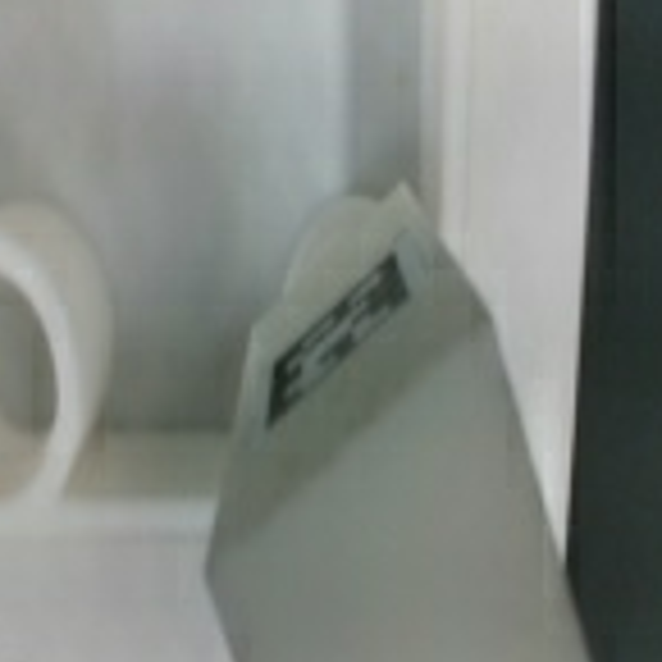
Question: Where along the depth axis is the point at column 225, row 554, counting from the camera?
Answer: 7 cm

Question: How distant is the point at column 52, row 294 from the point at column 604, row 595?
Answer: 13 cm

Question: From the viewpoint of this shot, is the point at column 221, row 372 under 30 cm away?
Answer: Yes

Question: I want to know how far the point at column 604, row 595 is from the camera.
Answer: 17 cm

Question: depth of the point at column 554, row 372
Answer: 13 cm

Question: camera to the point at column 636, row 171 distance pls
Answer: 16 cm

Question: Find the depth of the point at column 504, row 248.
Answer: 13 cm

